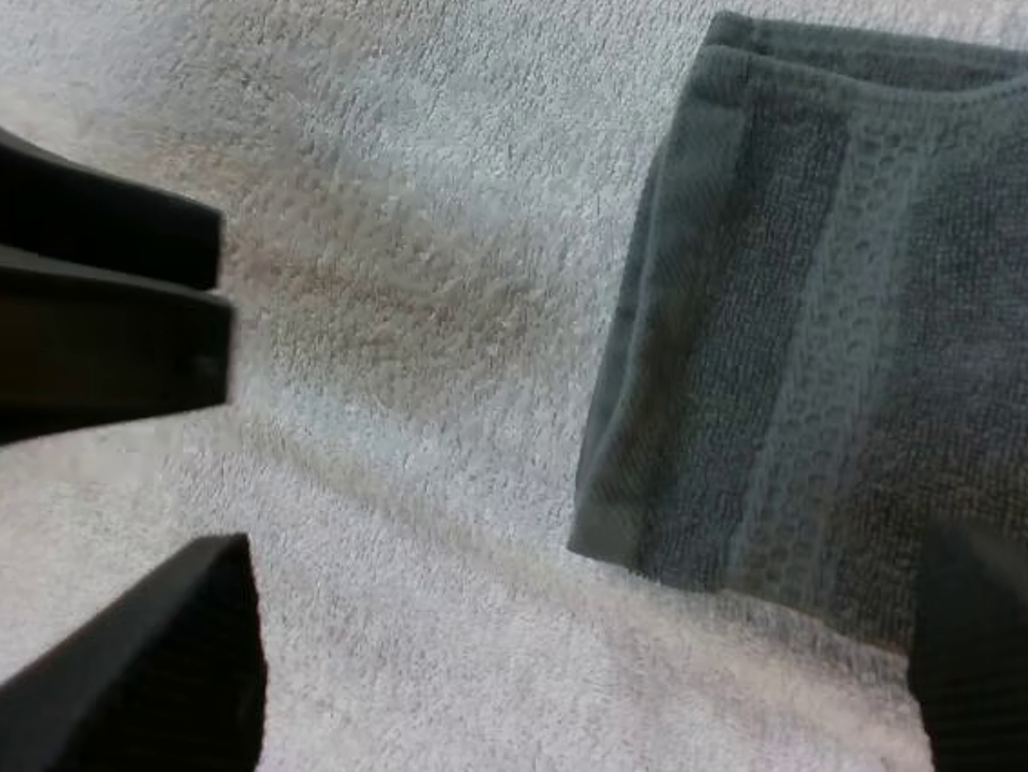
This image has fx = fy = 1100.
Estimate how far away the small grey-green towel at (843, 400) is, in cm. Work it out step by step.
Physical span ≈ 15.8 cm
Opposite edges: (820, 614), (883, 36)
Span in the image = sqrt((883 - 820)^2 + (614 - 36)^2) = 581 px
Distance from the camera = focal length * physical span / span in the image = 1100 * 15.8 / 581 = 29.9 cm
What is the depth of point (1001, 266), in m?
0.277
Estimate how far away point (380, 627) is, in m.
0.358
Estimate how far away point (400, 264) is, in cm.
37.7
